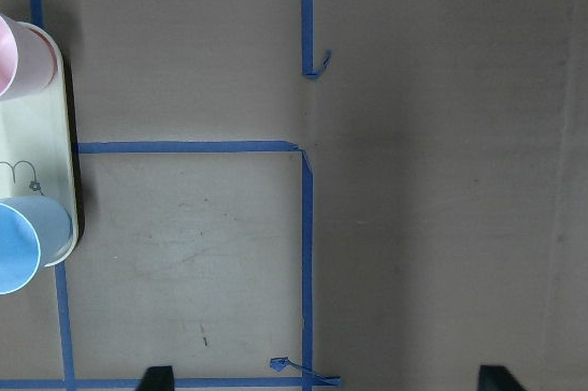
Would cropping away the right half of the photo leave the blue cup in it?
yes
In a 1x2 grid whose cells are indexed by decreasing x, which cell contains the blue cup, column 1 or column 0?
column 1
